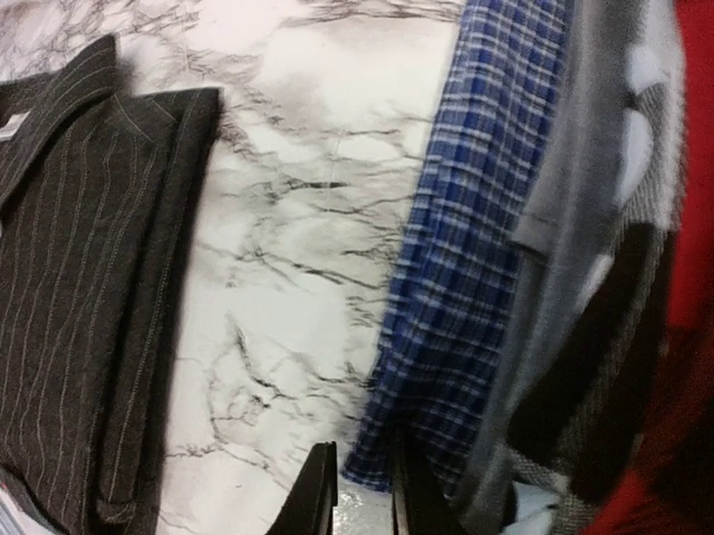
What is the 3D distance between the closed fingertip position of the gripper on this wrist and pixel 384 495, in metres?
0.028

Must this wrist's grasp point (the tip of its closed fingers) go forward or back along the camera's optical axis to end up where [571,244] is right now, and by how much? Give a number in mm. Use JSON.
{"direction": "back", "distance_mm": 30}

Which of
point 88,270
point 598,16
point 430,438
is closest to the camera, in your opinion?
point 598,16

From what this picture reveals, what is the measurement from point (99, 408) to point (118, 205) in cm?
7.1

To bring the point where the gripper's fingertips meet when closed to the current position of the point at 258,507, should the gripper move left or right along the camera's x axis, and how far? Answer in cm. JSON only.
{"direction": "left", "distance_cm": 3.4}

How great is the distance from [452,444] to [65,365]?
13.0cm

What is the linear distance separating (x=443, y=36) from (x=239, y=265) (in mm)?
106

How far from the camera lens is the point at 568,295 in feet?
0.207

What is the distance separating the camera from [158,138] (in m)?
0.121

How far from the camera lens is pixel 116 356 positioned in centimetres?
11.0

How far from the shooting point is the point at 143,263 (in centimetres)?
11.4

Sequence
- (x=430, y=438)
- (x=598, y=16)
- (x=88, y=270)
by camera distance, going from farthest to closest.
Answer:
1. (x=88, y=270)
2. (x=430, y=438)
3. (x=598, y=16)

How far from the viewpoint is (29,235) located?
125 mm

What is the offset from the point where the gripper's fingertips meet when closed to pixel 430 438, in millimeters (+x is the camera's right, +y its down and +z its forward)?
(20, -7, -3)

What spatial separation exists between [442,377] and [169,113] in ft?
0.414

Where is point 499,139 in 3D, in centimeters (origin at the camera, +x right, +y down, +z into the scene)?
(3.5, -2.8, 8.0)

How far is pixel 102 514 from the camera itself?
98 millimetres

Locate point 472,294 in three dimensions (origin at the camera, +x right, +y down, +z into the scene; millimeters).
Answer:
(27, 7, 81)

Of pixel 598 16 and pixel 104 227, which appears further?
pixel 104 227

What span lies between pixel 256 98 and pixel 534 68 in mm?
96

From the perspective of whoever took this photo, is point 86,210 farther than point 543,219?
Yes

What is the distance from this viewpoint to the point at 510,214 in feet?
0.264

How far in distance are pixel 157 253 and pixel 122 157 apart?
0.138ft

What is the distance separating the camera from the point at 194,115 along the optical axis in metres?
0.124

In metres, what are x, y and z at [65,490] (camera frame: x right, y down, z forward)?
(-0.102, 0.082, 0.095)

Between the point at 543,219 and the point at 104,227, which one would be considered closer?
the point at 543,219

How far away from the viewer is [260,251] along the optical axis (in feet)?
0.410
